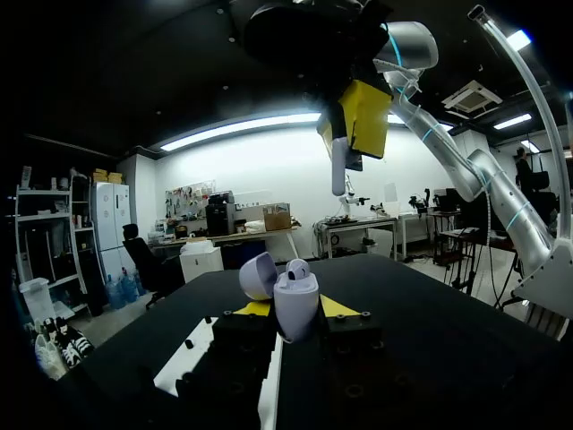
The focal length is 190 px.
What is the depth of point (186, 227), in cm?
305.6
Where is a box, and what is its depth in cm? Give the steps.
Pixel: (277, 212)
Endpoints: (275, 203), (278, 230)
Size in pixels = √((278 − 275)² + (230 − 203)²) = 27 px
Real size ≈ 35.1 cm
Depth = focal length × real size / size in pixels = 190 × 35.1 / 27 = 247.0 cm
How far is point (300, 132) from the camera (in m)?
3.100
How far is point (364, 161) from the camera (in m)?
3.094
